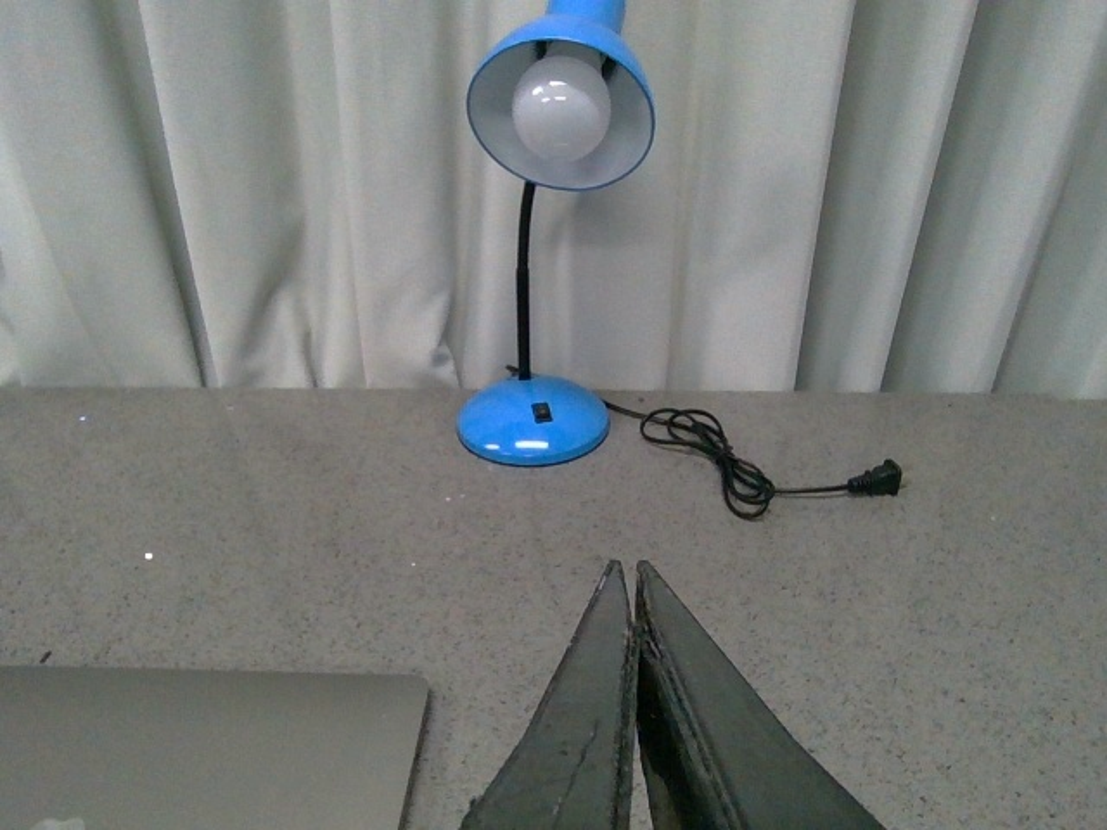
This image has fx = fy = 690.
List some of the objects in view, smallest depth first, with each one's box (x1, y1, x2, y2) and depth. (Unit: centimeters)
1. gray laptop: [0, 667, 427, 830], 35.1 cm
2. blue desk lamp: [457, 0, 654, 467], 39.6 cm
3. white curtain: [0, 0, 1107, 398], 61.5 cm

